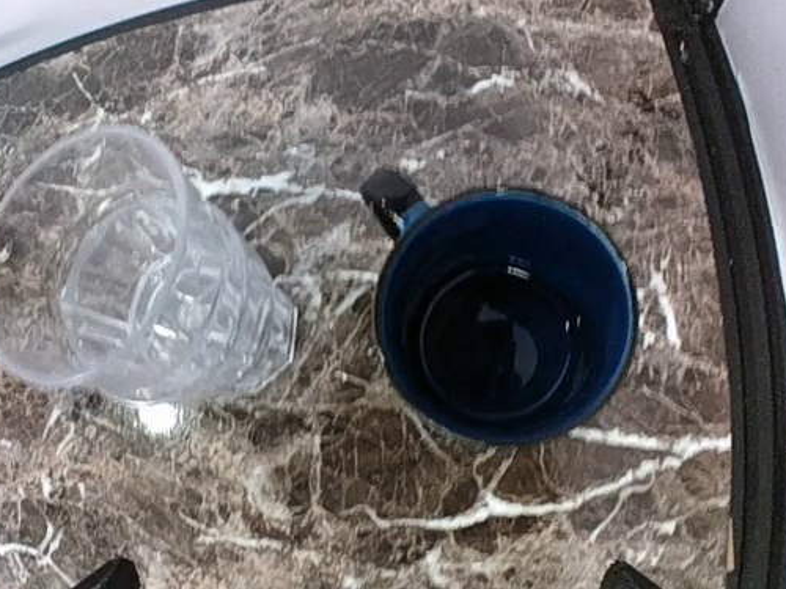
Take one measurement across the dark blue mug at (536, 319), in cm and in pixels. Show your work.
Real size ≈ 8.7 cm
Edge pixels: (376, 297), (634, 334)
Apparent size = √((634 - 376)² + (334 - 297)²) = 261 px
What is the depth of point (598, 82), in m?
0.266
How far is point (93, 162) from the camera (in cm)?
15.8
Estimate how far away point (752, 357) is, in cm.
23.5
